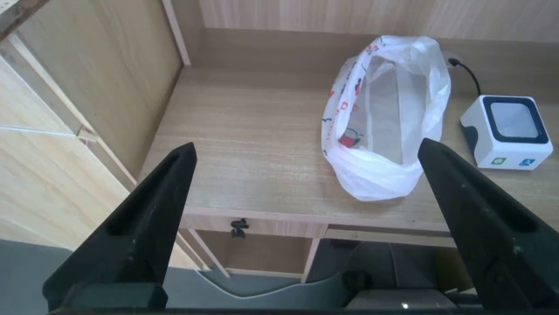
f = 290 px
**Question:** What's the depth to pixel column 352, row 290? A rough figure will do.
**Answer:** ~100 centimeters

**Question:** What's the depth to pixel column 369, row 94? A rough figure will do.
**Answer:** ~56 centimeters

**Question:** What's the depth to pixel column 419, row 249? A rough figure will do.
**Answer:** ~108 centimeters

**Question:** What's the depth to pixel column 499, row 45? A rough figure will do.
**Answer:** ~65 centimeters

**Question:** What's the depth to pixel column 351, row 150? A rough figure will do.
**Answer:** ~38 centimeters

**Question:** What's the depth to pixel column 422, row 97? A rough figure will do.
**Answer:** ~53 centimeters

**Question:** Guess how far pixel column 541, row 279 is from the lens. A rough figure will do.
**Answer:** ~7 centimeters

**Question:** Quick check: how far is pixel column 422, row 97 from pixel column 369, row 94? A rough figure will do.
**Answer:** ~9 centimeters

